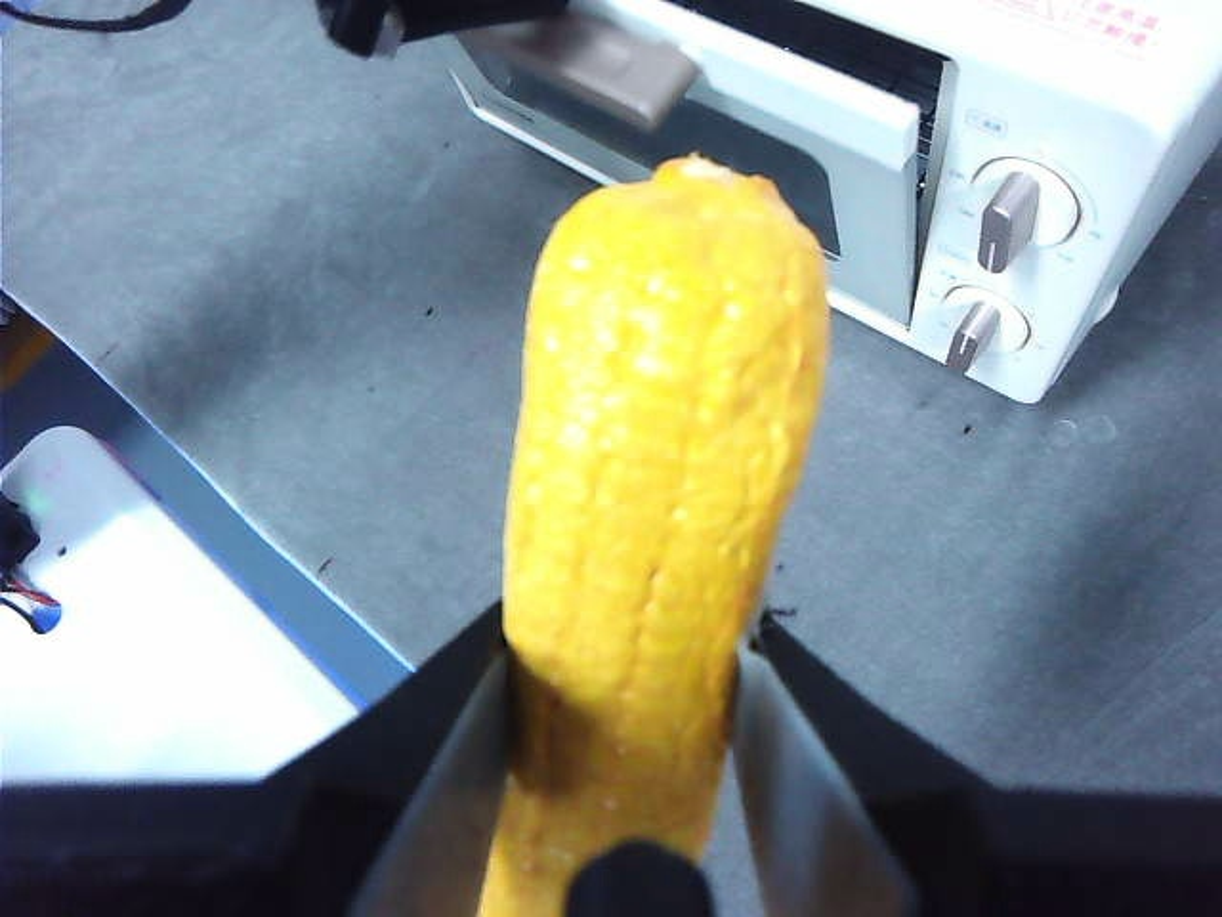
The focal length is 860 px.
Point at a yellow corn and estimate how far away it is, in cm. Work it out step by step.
Position in the image: (659, 480)
Opposite edges: (506, 527), (770, 554)
Size in pixels = √((770 - 506)² + (554 - 527)²) = 265 px
Physical size ≈ 3.3 cm
Depth = focal length · physical size / size in pixels = 860 · 3.3 / 265 = 10.7 cm
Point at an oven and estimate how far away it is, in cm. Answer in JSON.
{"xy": [1127, 115], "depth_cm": 23.6}
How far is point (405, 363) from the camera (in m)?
0.499
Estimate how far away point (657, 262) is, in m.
0.094
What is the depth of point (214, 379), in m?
0.521
